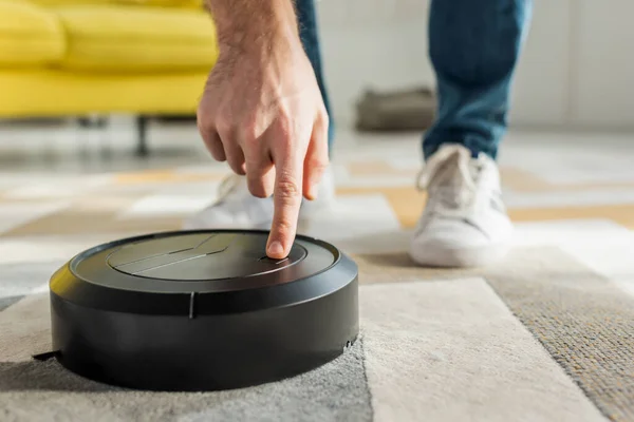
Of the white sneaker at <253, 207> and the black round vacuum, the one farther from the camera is the white sneaker.
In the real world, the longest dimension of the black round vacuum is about 30 cm.
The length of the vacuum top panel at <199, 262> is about 29 cm.
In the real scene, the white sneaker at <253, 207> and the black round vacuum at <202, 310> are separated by 64 cm, point to point.
